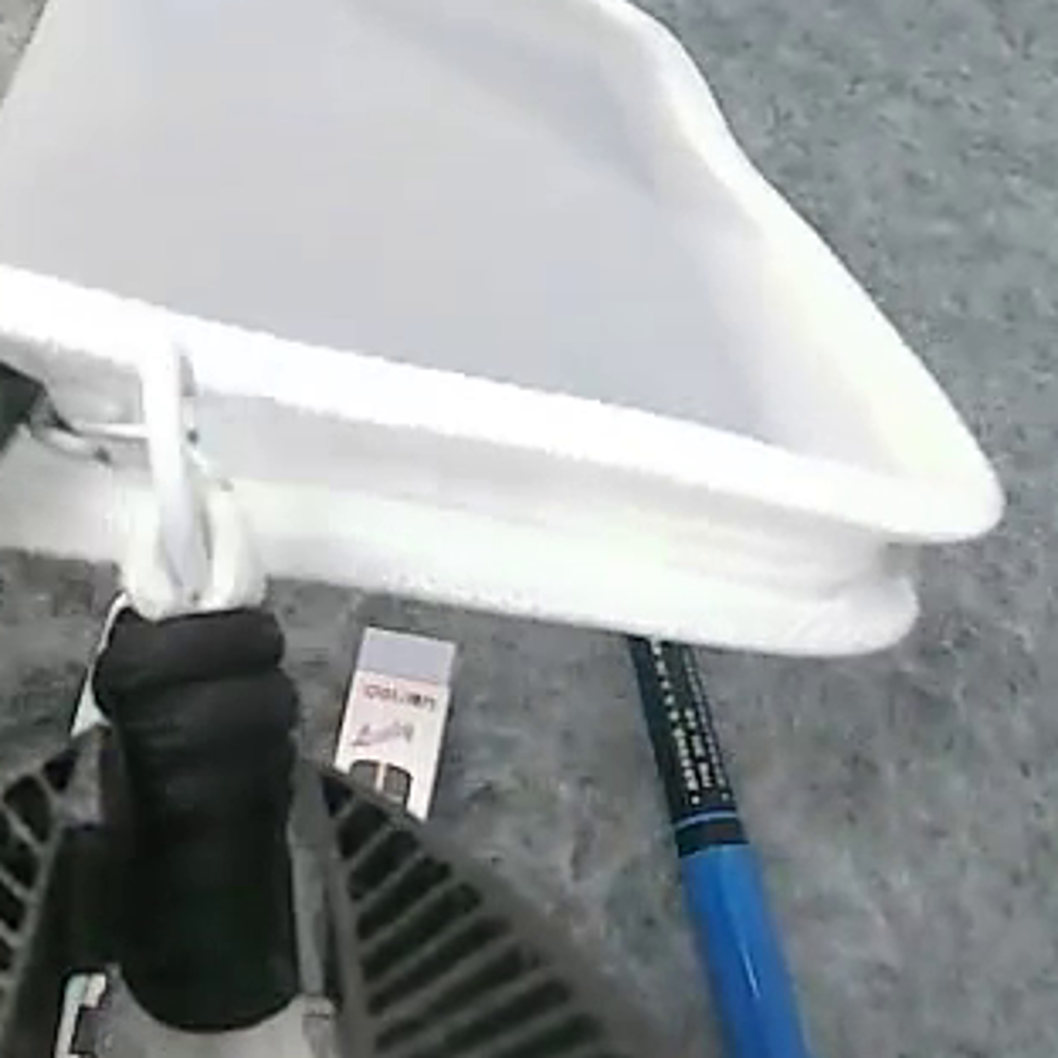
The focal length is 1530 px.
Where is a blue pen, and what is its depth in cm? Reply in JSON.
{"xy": [723, 886], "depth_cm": 24.3}
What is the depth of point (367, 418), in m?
0.17
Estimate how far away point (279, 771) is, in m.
0.13
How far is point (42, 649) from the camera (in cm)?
25.4
